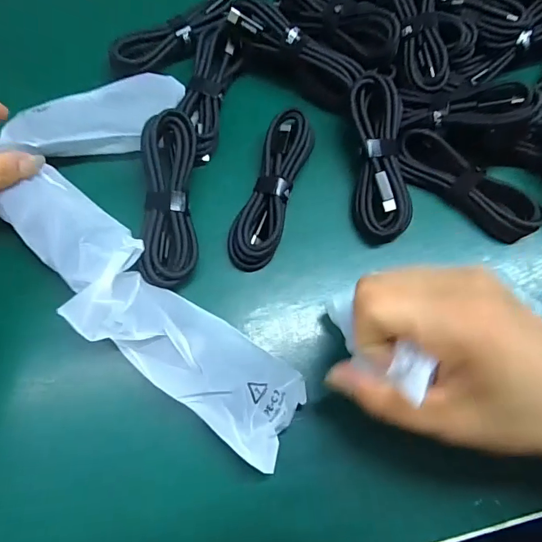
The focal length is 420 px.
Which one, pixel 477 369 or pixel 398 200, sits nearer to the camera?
pixel 477 369

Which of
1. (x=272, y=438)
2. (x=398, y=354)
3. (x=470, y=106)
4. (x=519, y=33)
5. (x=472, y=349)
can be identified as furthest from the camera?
(x=519, y=33)

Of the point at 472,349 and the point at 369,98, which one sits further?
the point at 369,98

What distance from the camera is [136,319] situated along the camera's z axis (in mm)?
229

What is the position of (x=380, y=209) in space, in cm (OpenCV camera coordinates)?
(7.2, -4.0, 27.3)

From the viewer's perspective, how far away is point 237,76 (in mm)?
320

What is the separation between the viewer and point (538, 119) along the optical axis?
0.261 meters

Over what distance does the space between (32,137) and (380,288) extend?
0.791 feet

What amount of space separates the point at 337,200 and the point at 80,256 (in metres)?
0.172

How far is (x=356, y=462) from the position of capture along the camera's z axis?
9.54 inches

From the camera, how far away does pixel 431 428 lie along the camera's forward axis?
6.92 inches

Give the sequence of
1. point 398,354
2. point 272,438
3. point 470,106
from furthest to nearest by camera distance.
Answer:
1. point 470,106
2. point 272,438
3. point 398,354

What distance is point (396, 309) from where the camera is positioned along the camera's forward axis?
16.4 centimetres

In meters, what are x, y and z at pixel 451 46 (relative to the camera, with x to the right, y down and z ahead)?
(0.129, -0.160, 0.294)

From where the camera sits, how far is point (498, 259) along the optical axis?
282mm

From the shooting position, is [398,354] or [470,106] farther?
[470,106]

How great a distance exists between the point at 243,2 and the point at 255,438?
28.4 cm

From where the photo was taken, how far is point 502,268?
28.0 cm

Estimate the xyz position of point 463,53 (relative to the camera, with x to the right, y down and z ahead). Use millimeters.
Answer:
(140, -158, 300)

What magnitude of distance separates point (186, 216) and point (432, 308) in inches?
6.55

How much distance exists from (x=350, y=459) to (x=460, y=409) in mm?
96

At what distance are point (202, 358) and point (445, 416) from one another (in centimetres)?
12.0

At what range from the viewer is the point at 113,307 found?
0.229m
